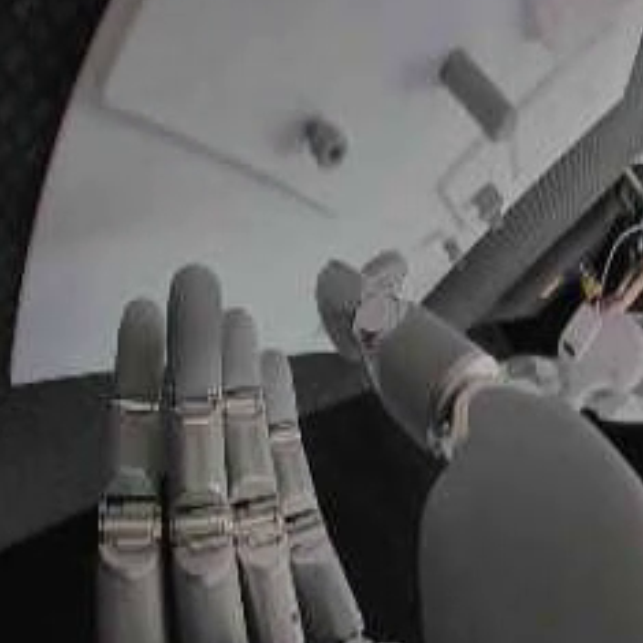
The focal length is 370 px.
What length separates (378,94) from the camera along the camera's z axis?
158 millimetres

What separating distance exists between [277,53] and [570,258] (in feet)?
4.66

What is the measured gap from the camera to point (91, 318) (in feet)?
0.51

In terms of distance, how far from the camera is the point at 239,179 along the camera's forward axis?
0.520 ft

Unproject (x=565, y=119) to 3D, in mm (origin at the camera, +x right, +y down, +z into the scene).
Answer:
(211, -162, 281)

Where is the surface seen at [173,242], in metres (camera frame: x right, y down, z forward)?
(-0.065, -0.030, 0.160)

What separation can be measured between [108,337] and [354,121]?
0.457 feet

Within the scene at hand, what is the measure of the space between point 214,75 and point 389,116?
9.3 centimetres

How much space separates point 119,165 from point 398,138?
0.14 m

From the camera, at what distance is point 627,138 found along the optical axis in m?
0.43

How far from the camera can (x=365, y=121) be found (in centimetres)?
16.6

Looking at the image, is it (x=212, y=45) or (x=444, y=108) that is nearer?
(x=212, y=45)

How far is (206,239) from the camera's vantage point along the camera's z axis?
0.561 ft

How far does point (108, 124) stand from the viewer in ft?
0.35

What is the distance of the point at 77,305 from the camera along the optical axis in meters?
0.14

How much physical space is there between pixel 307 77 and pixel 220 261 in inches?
3.38

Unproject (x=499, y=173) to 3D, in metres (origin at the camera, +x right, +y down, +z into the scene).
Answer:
(0.150, -0.110, 0.297)

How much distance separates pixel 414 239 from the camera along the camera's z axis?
301 mm

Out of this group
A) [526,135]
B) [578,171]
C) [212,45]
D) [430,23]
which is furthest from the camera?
[578,171]

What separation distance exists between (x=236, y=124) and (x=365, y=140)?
0.07 meters

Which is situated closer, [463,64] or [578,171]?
[463,64]

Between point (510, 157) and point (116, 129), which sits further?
point (510, 157)

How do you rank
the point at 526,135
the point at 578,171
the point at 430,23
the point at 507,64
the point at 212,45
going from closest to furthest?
the point at 212,45, the point at 430,23, the point at 507,64, the point at 526,135, the point at 578,171
